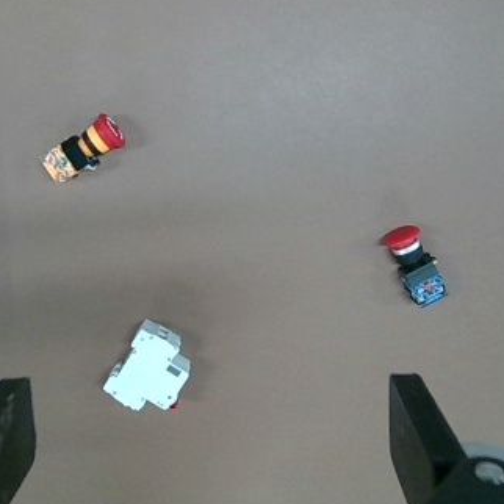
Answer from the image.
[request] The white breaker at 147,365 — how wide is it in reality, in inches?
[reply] About 2.5 inches
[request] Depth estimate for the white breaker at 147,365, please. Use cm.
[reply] About 59.8 centimeters
